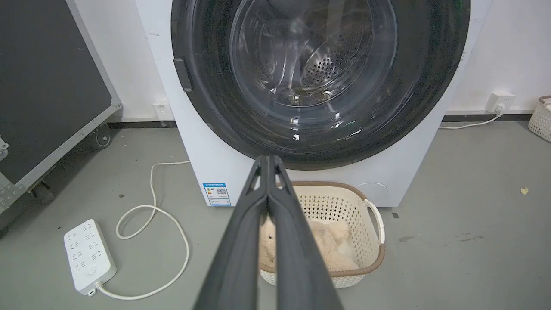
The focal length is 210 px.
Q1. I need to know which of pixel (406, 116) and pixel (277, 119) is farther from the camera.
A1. Pixel (277, 119)

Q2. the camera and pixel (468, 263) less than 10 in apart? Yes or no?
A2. No

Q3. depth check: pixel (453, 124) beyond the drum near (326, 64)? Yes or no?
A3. Yes

